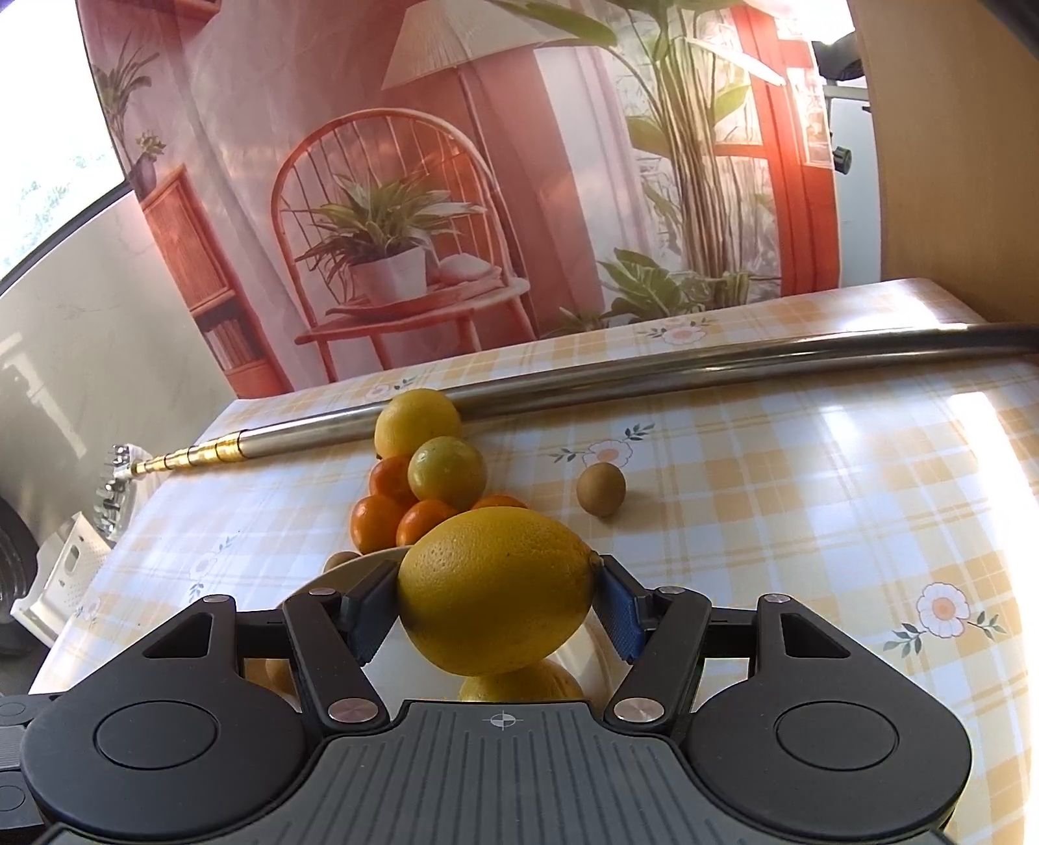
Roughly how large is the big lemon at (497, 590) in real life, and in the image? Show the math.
True size ≈ 4.9 cm
Edge pixels: (398, 595), (594, 587)
Size in the image = √((594 − 398)² + (595 − 587)²) = 196 px
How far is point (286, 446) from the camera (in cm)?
42.4
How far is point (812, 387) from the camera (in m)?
0.280
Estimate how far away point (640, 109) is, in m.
0.506
